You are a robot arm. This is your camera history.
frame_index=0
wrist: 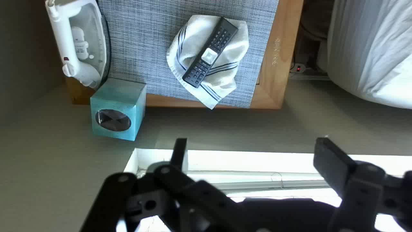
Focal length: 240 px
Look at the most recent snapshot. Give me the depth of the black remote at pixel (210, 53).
60.6 cm.
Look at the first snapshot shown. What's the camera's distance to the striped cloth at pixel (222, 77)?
64.8 cm.
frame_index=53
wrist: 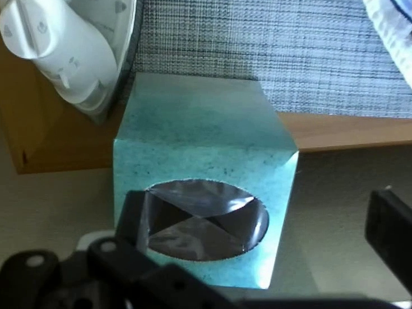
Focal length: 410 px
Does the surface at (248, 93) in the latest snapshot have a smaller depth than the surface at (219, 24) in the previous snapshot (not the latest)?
Yes.
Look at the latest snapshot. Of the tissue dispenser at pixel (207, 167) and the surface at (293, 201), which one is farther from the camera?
The surface at (293, 201).
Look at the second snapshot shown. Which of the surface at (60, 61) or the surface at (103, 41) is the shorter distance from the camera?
The surface at (60, 61).
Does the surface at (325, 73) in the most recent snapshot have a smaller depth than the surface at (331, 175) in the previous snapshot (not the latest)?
No.
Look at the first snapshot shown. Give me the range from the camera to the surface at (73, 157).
63.1 cm.
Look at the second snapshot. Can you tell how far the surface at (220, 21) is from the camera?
33.9 cm.
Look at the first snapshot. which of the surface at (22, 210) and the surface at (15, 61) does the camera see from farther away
The surface at (15, 61).
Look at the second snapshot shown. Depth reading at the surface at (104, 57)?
29.0 cm.
